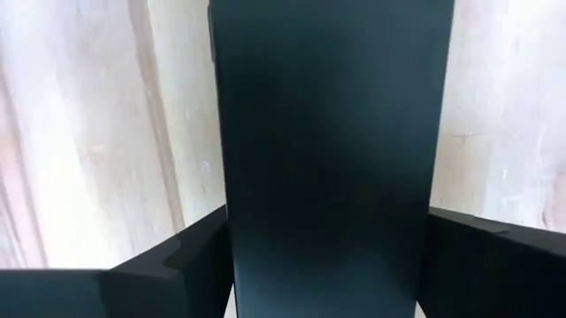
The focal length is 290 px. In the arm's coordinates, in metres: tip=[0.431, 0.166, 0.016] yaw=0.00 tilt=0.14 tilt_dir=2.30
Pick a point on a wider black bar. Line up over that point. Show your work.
Wider black bar: pixel (331, 64)
Where the gripper would land: (311, 209)
Error right in the image ≈ 0.003 m
Error up in the image ≈ 0.050 m
Image right, in the arm's axes = (cos(yaw), sin(yaw)) = (cos(0.00), sin(0.00)) = (1.000, 0.000)
Image up, in the arm's axes = (-sin(yaw), cos(yaw)) = (0.000, 1.000)
Move = error right × image right + error up × image up = 0.003 × (1.000, 0.000) + 0.050 × (0.000, 1.000) = (0.003, 0.050) m
New position = tip + move = (0.431, 0.166) + (0.003, 0.050) = (0.434, 0.216) m
Length of the move = √(0.003² + 0.050²) = 0.050 m
Lined up before moving (within 0.02 m)? 0.050 ≥ 0.02, so no
